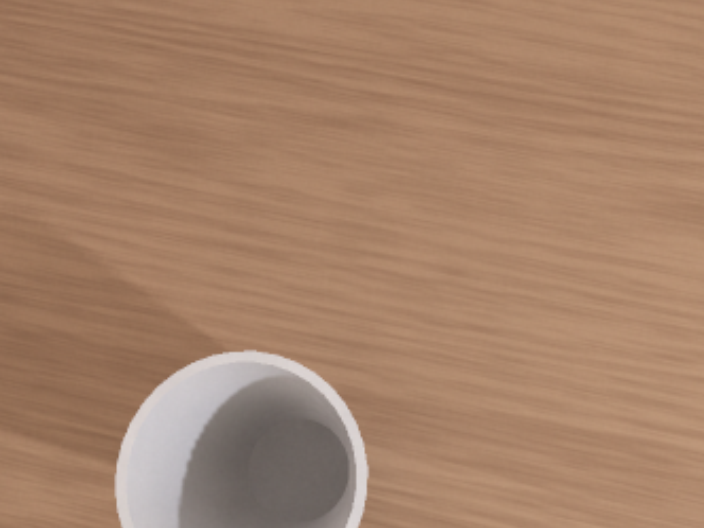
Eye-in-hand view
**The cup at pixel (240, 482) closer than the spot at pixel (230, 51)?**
Yep.

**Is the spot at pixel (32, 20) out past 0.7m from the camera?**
Nope.

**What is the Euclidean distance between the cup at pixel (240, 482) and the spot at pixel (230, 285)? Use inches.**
3.4in.

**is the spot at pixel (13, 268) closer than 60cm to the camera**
Yep.

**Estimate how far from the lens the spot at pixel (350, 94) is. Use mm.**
333mm.

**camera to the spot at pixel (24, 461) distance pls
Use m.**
0.297m.

